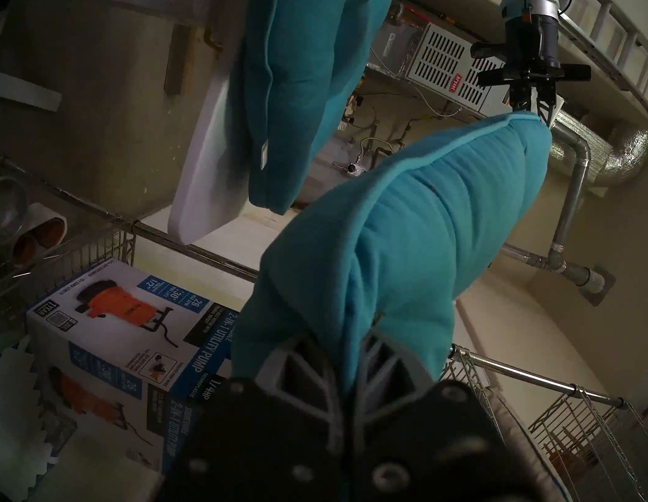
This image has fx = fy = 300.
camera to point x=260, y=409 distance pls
around 6.9 cm
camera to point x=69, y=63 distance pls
around 75.2 cm
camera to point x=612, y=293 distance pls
around 190.2 cm
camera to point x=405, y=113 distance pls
around 230.6 cm
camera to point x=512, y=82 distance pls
around 35.3 cm
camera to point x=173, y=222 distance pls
around 37.7 cm
